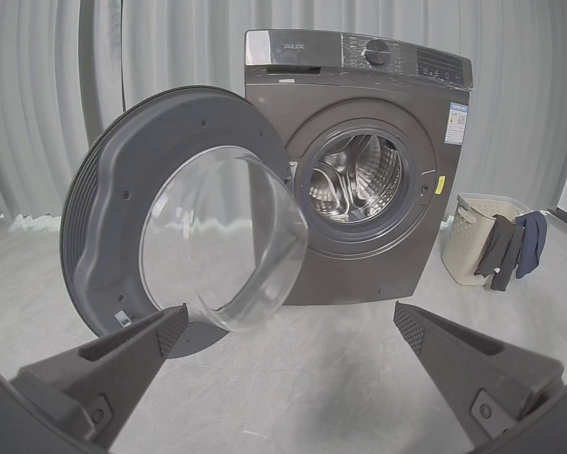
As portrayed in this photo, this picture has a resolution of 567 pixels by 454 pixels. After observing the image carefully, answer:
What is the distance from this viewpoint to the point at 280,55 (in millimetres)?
380

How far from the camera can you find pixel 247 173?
358mm

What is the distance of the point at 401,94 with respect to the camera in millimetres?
418

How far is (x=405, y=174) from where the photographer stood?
549 mm

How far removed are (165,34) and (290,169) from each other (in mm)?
961

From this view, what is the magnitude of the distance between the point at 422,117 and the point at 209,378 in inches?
35.89

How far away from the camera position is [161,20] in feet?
2.164

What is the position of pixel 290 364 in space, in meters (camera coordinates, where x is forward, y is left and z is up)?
(0.610, -0.019, -0.413)

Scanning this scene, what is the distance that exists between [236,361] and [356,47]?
2.921 feet

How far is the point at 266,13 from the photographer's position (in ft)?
2.272

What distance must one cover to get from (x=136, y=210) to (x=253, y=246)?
24.6 centimetres

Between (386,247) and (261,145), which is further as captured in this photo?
(386,247)

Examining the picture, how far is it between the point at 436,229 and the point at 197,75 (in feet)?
3.817

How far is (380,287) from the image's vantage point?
74.2 centimetres

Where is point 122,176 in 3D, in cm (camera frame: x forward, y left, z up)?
(18.7, 16.3, 4.7)

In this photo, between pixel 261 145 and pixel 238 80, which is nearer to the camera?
pixel 261 145

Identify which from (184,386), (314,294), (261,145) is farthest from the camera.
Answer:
(314,294)

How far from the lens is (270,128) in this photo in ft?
1.238

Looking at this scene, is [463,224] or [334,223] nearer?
[334,223]

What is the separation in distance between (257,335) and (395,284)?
1.666ft

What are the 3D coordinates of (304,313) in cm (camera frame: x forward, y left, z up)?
(77.5, -7.5, -31.3)

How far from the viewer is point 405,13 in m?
0.669

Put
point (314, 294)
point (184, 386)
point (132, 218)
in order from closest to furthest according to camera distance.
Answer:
point (132, 218), point (184, 386), point (314, 294)
